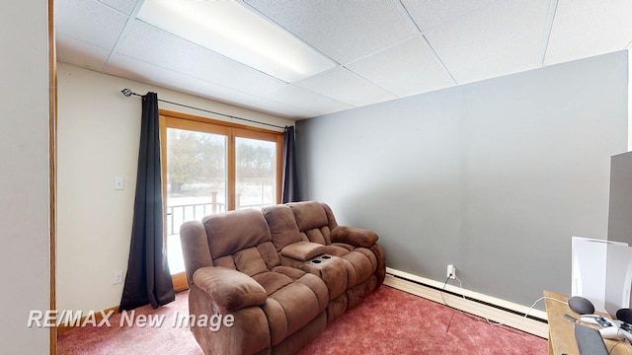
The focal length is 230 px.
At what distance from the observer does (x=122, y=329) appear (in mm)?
1934

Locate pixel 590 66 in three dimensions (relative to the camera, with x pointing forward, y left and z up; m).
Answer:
(1.78, -2.16, 0.88)

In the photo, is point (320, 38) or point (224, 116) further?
point (224, 116)

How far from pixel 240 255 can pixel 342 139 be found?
2.13 meters

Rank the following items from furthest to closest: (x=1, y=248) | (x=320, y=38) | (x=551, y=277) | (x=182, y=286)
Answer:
1. (x=182, y=286)
2. (x=551, y=277)
3. (x=320, y=38)
4. (x=1, y=248)

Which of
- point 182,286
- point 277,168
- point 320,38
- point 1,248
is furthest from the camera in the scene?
point 277,168

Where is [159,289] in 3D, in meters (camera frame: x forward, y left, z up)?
(2.28, 1.58, -1.13)

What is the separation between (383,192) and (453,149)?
0.94 m

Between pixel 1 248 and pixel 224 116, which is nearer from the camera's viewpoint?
pixel 1 248

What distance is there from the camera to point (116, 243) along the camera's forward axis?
85.9 inches

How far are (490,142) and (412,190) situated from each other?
2.93ft

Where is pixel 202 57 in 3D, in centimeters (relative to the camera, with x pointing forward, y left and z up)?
(183, 92, 97)

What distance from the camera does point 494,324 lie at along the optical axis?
2.03 m

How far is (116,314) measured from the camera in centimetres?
216

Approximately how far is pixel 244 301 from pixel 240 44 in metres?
1.78

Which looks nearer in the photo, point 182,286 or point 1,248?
point 1,248

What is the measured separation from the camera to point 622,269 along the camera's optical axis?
3.91 ft

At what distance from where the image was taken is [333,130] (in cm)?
347

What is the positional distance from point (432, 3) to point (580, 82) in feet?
5.31

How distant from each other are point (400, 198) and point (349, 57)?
5.76 ft

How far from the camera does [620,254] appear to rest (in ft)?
3.96

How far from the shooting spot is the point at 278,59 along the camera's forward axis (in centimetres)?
189

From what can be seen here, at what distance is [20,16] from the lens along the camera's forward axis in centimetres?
60
